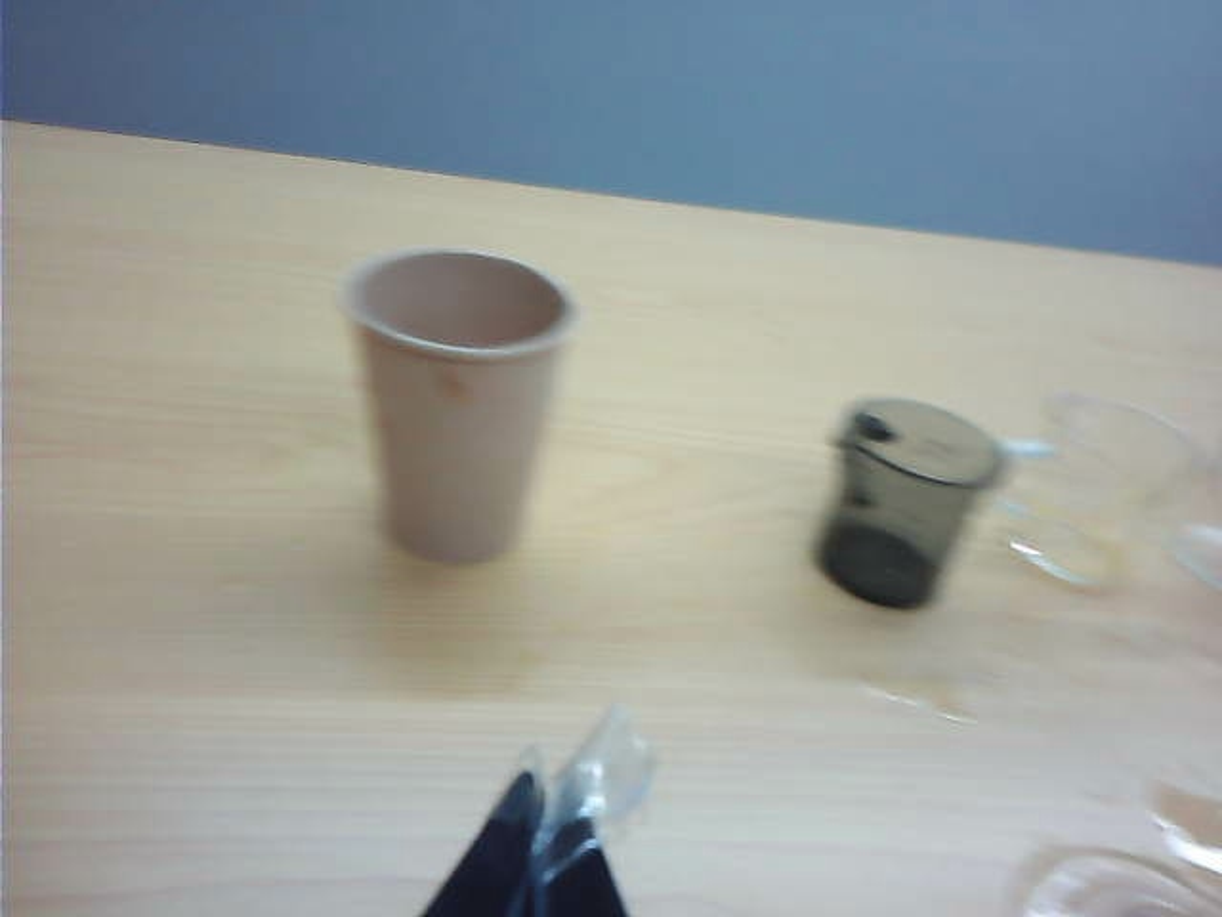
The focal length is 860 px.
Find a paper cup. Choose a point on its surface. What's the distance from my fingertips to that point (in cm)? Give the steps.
Where the fingertips would meet: pixel (542, 808), depth ≈ 9.5 cm
Paper cup: pixel (464, 329), depth ≈ 31.7 cm
Ahead = object depth − fingertip depth = 31.7 − 9.5 = 22.2 cm
Right of the fingertips ≈ -5.0 cm
Down from the fingertips ≈ -8.6 cm
Straight-line distance = √(ahead² + right² + down²) = √(22.2² + (-5.0)² + (-8.6)²) = 24.3 cm
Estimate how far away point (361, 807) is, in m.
0.231
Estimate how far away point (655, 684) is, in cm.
28.1
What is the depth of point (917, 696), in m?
0.296
